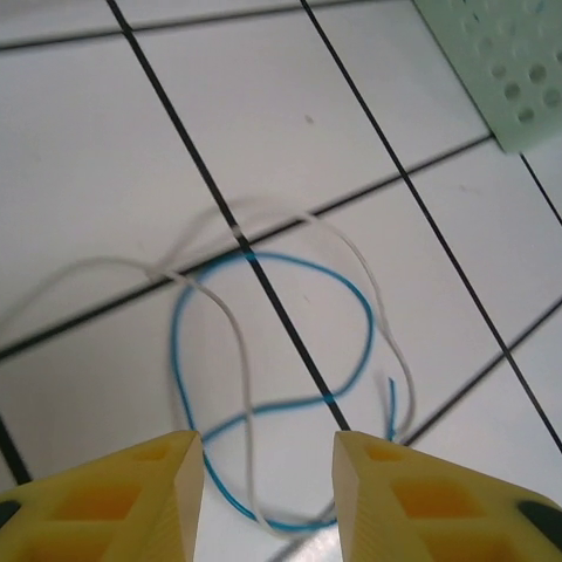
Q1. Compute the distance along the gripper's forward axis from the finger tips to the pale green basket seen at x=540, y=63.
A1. That'd be 18.9 centimetres.

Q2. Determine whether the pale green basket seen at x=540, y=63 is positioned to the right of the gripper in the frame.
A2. Yes

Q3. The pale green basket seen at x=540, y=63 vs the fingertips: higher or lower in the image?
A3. In the image, the pale green basket seen at x=540, y=63 appears higher than the fingertips.

